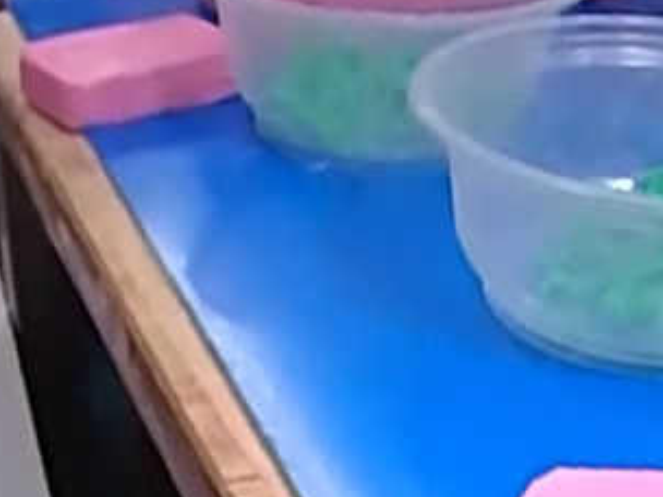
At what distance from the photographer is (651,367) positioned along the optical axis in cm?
38.2

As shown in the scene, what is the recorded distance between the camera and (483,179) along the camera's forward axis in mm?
373

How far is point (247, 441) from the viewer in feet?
1.158

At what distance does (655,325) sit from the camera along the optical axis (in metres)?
0.384

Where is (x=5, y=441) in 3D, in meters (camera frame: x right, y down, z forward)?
(-0.133, 0.079, 0.614)

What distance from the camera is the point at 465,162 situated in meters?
0.373

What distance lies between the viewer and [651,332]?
0.382m

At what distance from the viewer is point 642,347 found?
0.380 meters

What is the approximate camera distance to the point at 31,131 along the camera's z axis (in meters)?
0.531

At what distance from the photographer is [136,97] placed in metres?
0.518

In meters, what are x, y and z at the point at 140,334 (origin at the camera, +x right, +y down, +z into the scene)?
(-0.052, 0.024, 0.409)
